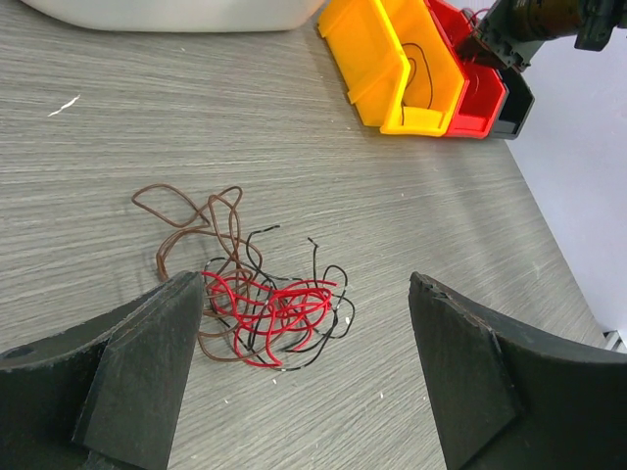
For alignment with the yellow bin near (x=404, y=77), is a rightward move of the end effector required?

yes

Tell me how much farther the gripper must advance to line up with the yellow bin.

0.266 meters

